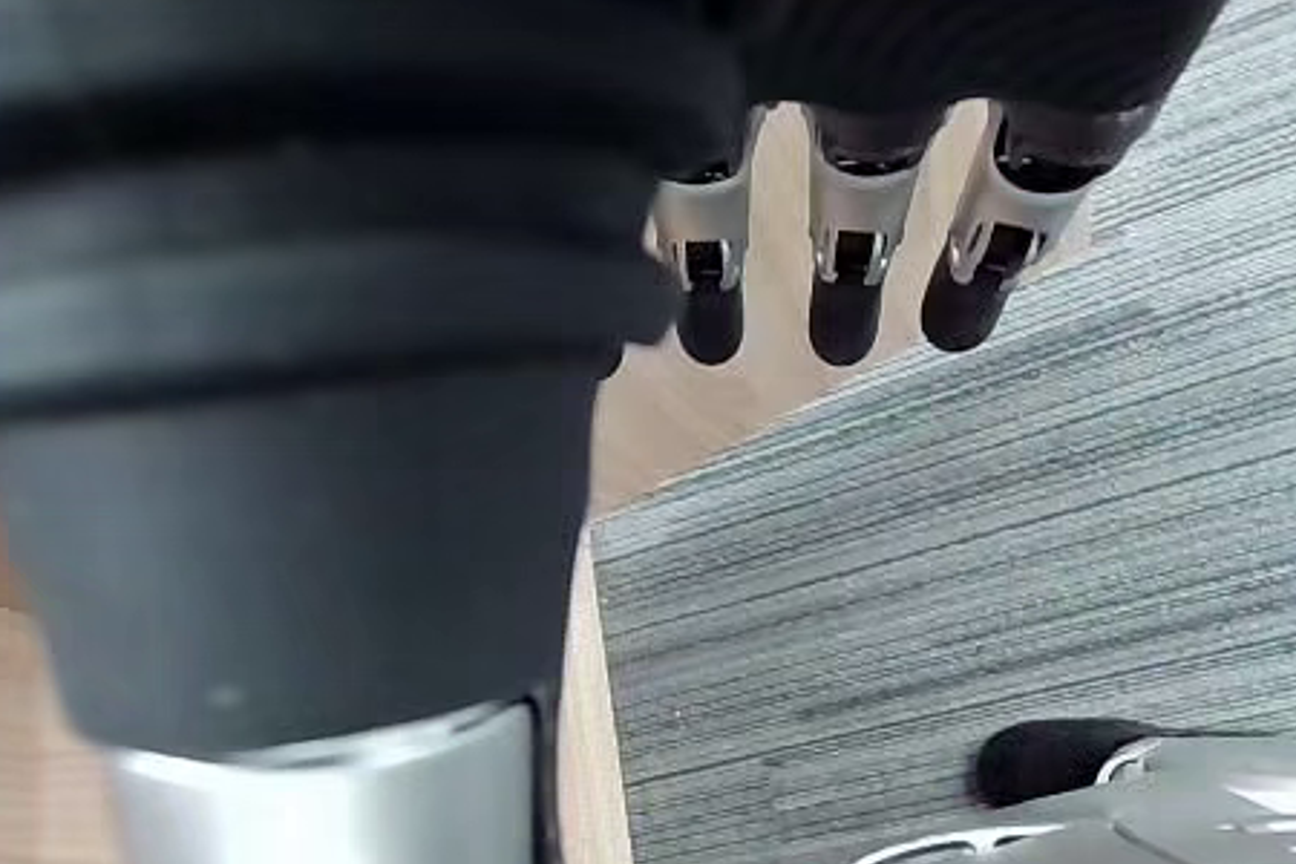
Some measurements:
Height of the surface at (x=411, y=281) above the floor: 23.8 in
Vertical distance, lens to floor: 25.1 in
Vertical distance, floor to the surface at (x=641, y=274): 23.3 in
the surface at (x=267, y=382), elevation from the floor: 23.9 in
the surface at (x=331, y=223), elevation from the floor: 23.9 in
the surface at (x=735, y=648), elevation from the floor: 0.0 in
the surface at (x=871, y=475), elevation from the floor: 0.0 in
